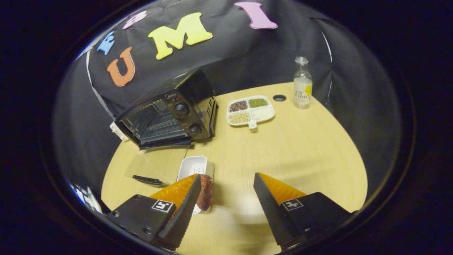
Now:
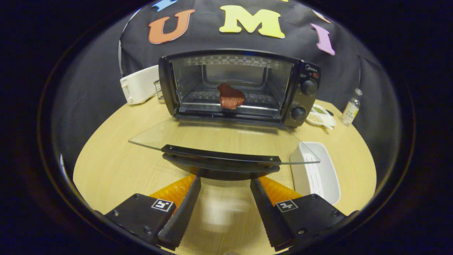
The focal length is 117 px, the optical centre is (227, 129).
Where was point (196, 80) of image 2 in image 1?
[148, 118]
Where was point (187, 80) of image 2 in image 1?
[139, 122]
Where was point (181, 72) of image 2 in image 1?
[131, 122]
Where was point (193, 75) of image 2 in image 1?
[142, 117]
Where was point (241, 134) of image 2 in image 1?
[171, 152]
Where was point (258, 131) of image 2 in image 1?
[182, 147]
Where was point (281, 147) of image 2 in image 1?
hidden
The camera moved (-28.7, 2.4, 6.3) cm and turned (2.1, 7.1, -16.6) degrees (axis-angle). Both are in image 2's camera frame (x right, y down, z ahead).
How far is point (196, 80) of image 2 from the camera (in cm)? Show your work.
Match in image 1: (148, 118)
Lens distortion: too large to triangulate
Estimated depth ≈ 35.2 cm
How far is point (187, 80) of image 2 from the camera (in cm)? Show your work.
Match in image 1: (139, 122)
Lens distortion: too large to triangulate
Estimated depth ≈ 28.2 cm
